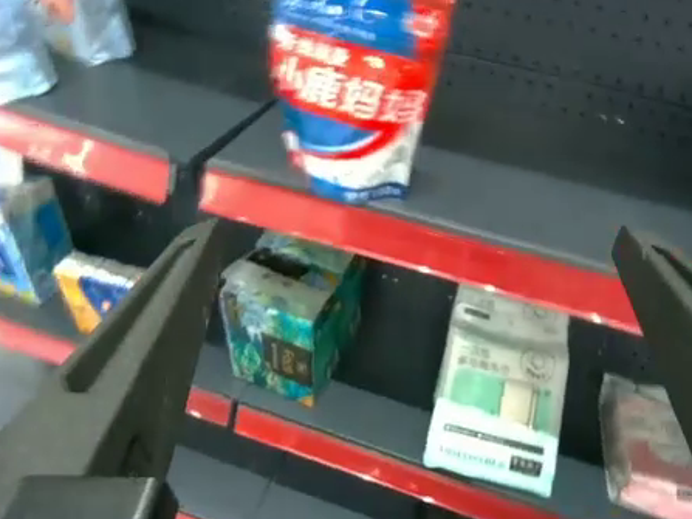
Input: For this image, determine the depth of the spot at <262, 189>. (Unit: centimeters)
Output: Roughly 46.7 cm.
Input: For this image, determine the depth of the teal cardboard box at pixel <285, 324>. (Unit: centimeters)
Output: Roughly 62.4 cm.
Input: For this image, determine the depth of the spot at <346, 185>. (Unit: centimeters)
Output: Roughly 43.9 cm.
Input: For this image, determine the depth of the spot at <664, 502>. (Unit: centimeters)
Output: Roughly 62.0 cm.
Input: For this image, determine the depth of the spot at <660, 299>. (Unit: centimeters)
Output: Roughly 10.7 cm.
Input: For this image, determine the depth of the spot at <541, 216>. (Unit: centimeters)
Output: Roughly 45.5 cm.
